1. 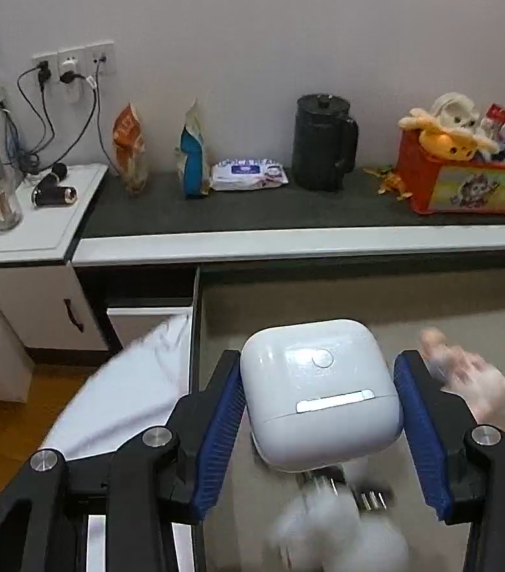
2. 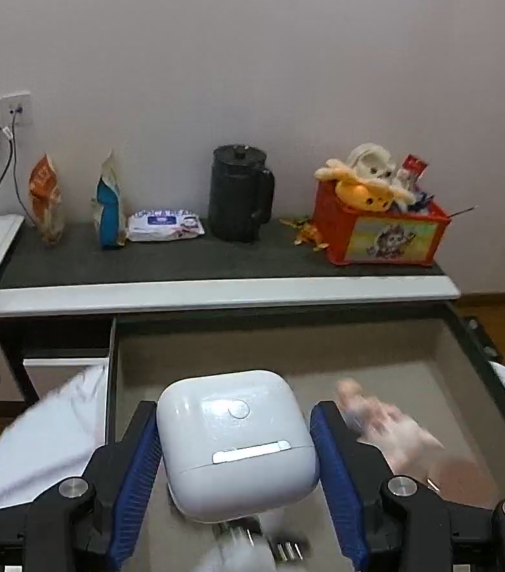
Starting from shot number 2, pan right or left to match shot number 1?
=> left
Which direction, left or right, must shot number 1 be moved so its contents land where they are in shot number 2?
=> left
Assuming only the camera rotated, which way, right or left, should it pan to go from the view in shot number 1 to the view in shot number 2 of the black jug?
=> right
